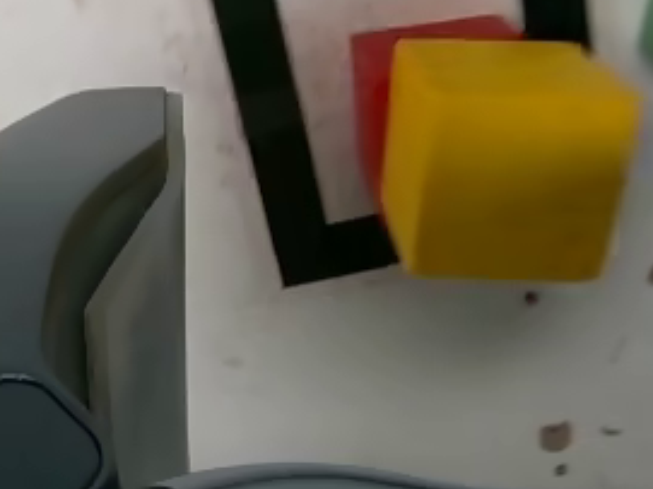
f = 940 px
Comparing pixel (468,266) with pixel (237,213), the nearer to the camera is pixel (468,266).
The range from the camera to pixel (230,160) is 27.3 cm.
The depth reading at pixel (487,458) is 33.3 cm.
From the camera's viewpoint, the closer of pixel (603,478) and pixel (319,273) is pixel (319,273).
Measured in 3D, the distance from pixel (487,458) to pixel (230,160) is 13.9 cm.
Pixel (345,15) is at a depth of 25.7 cm.
